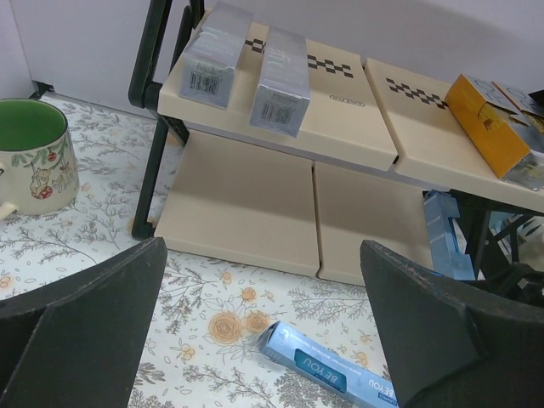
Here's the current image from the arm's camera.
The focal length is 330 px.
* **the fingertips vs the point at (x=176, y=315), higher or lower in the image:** higher
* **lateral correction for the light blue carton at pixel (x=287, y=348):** right
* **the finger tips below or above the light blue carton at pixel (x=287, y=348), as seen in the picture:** above
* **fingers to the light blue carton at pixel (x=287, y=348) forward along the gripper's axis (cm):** 3.3
